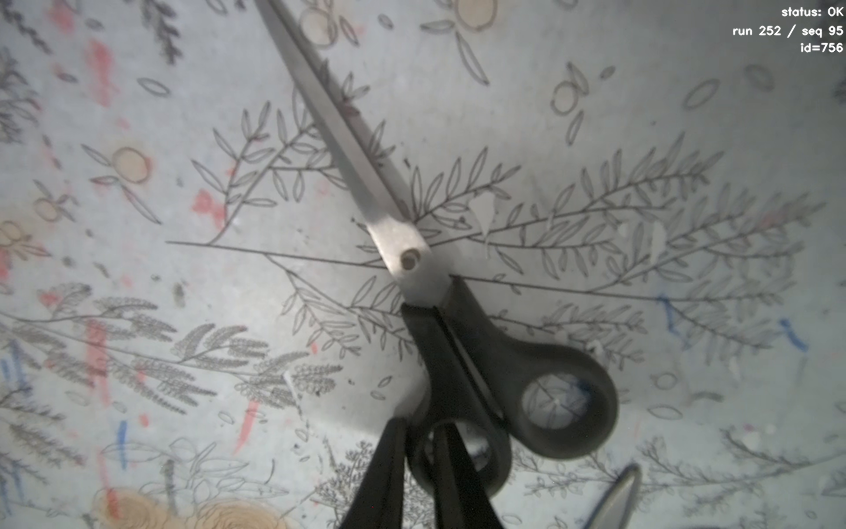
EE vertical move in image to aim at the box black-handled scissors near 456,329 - Up.
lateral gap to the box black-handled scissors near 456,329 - 1.0 cm right.
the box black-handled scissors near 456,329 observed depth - 8.0 cm.
